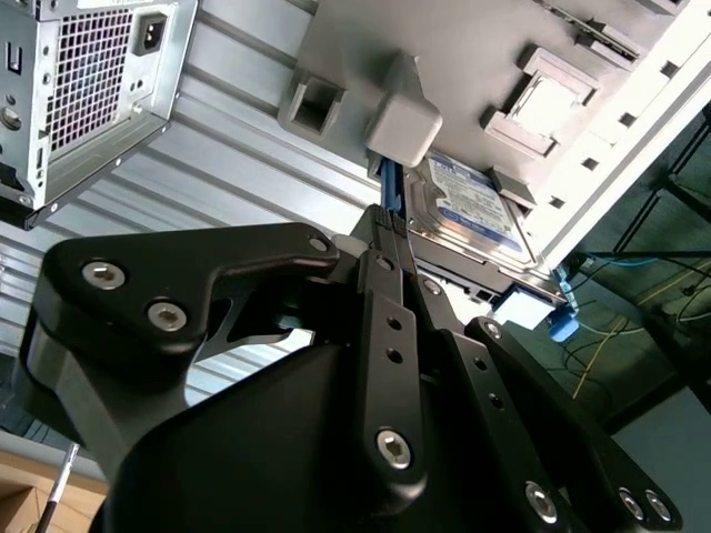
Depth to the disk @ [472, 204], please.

approx. 28.3 cm

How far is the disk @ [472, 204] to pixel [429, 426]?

approx. 22.1 cm

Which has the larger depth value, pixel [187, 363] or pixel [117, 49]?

pixel [117, 49]

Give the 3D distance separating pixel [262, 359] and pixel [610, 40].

approx. 43.0 cm

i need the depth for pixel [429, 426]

approx. 8.3 cm

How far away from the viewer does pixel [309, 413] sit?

approx. 7.3 cm

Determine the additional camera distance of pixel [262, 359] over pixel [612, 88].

approx. 18.8 cm

